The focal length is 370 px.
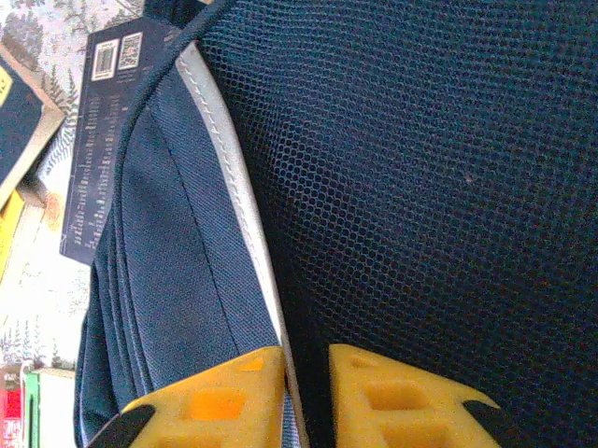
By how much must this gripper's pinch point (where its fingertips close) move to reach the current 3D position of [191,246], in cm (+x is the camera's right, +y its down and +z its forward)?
(-3.5, -2.9, 1.8)

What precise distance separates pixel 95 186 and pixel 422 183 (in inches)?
10.42

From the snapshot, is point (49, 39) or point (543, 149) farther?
point (49, 39)

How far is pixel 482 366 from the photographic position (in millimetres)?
76

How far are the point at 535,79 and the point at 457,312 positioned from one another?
0.050 m

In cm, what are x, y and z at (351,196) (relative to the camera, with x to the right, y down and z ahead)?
(1.2, -0.7, 8.7)

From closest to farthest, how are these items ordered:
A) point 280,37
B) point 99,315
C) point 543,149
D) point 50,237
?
point 543,149, point 280,37, point 99,315, point 50,237

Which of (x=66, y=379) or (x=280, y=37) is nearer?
(x=280, y=37)

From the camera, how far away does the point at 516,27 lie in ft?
0.243

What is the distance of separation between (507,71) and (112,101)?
0.271 metres

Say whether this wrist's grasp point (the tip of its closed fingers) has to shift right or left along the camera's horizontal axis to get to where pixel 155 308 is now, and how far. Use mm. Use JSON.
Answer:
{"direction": "left", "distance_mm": 47}

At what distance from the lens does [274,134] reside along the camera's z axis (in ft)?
0.323

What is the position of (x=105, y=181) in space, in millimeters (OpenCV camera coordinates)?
(-144, -31, 266)

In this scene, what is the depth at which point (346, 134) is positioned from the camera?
8.8 cm

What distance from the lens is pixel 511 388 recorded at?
0.239 ft

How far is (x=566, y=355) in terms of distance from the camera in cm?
6.9

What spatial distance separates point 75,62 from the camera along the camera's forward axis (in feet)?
1.057

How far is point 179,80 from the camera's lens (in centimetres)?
11.3

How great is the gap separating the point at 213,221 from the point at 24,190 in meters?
0.330

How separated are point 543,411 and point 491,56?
7.2 centimetres

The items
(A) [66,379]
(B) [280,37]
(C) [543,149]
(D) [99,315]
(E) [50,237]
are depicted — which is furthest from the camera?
(E) [50,237]

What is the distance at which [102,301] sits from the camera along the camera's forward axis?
5.52 inches

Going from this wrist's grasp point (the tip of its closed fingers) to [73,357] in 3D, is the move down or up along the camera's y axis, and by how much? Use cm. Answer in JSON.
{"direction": "down", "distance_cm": 7.5}

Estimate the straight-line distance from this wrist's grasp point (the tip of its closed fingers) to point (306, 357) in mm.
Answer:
5

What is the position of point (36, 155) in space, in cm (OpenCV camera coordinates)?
(-24.0, -6.2, 32.6)

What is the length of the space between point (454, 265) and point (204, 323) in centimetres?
7.1

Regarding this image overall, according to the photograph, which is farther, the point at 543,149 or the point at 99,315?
the point at 99,315
